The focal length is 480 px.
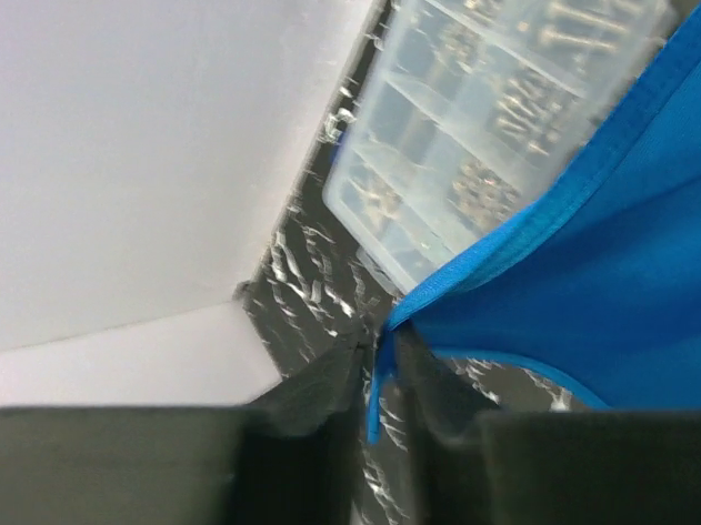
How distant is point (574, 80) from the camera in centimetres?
21.8

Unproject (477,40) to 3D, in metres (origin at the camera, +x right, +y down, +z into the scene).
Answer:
(0.068, -0.119, 0.253)

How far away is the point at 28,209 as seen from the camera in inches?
14.52

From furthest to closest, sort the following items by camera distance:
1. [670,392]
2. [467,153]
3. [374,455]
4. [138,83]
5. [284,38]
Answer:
[374,455] → [284,38] → [138,83] → [467,153] → [670,392]

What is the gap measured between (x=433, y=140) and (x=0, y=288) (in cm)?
36.6

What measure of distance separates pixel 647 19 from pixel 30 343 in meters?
0.540

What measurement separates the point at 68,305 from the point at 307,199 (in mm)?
241

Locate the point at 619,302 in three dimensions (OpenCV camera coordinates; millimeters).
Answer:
(118, 17, 201)

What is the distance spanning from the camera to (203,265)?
521 mm

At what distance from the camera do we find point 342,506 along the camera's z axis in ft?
0.265

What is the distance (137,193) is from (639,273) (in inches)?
14.58

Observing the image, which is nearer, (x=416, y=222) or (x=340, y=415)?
(x=340, y=415)

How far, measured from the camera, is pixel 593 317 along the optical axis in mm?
204

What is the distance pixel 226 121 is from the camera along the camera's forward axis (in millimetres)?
398

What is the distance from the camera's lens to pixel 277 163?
458mm

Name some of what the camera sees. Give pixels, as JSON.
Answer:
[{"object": "clear plastic compartment box", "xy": [482, 129]}, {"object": "blue hem", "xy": [504, 233]}]

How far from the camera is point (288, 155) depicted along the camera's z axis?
0.453m

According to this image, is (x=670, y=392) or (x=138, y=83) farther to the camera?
(x=138, y=83)
